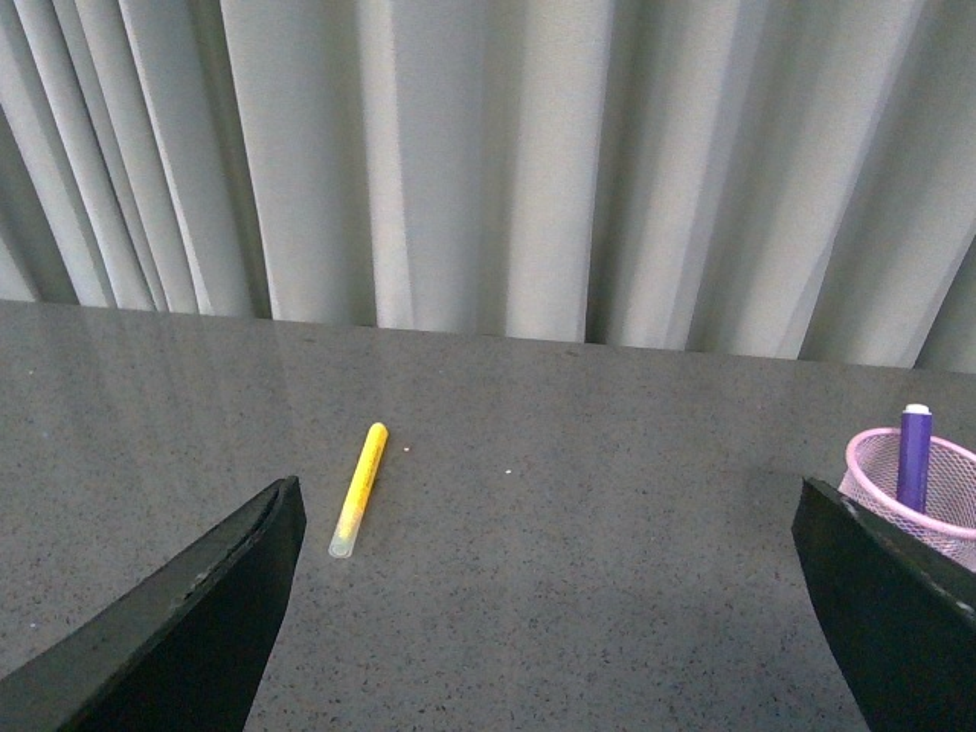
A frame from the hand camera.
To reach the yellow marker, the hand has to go left.
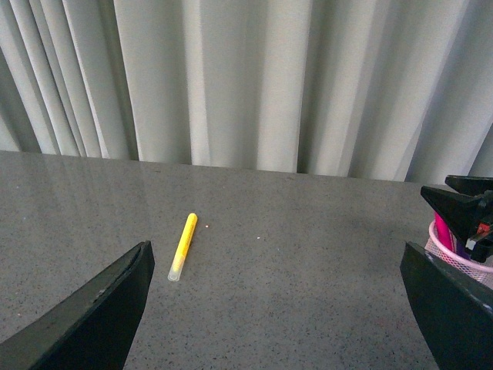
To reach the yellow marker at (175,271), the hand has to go left.
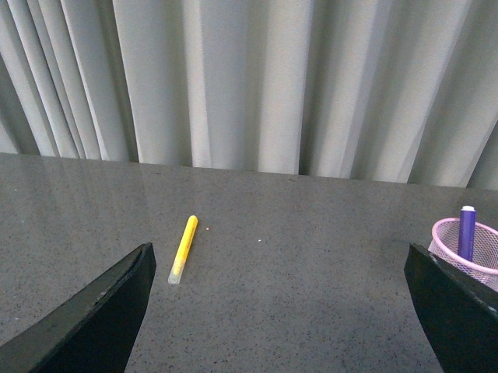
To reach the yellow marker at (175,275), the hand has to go left.
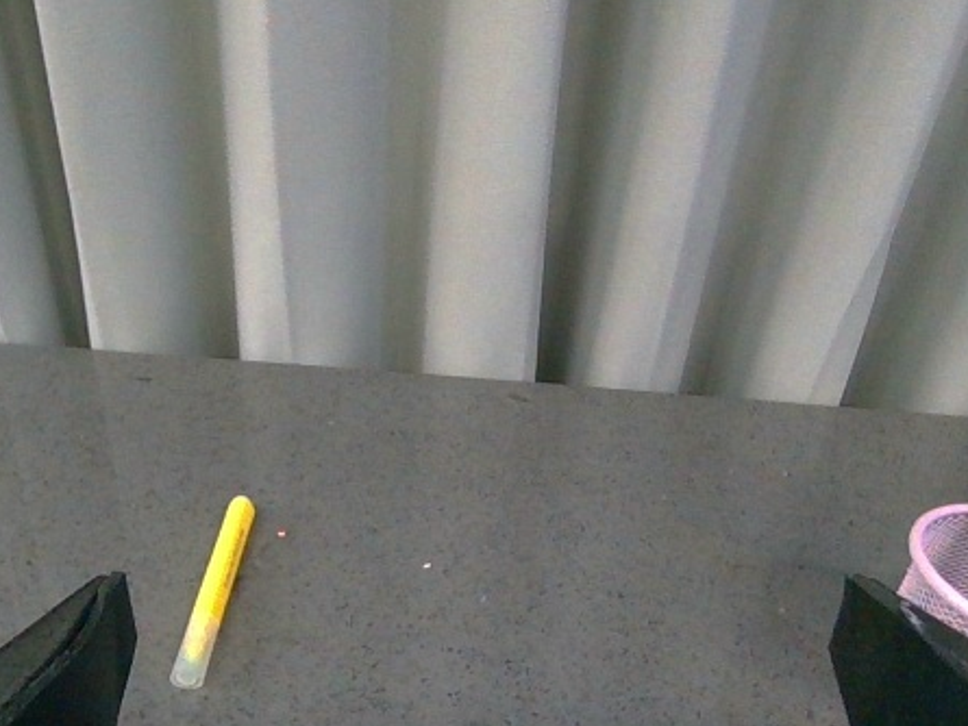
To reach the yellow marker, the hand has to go left.
